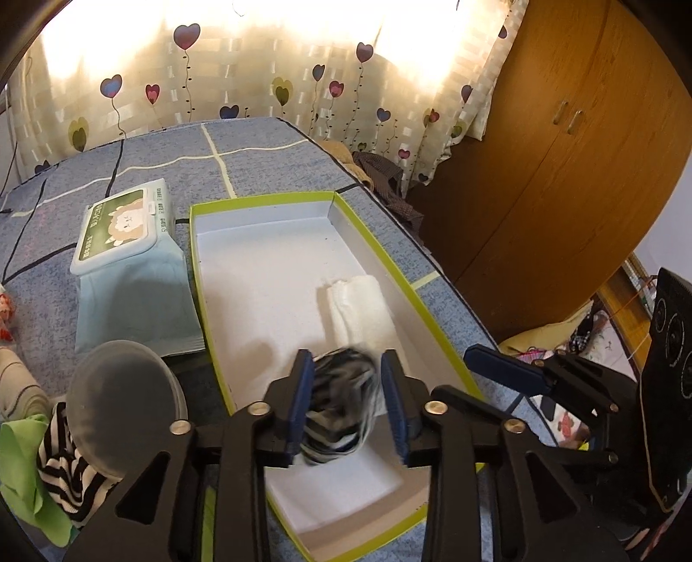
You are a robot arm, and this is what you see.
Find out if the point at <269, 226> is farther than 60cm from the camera No.
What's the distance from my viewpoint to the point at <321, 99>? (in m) Roughly 0.562m.
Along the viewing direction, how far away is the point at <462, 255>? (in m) Roughly 0.949m.
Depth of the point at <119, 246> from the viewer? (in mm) Roughly 111mm.
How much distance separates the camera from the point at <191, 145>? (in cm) Roughly 33.5cm.
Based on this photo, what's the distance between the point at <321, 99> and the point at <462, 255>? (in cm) Roughly 73.9cm.
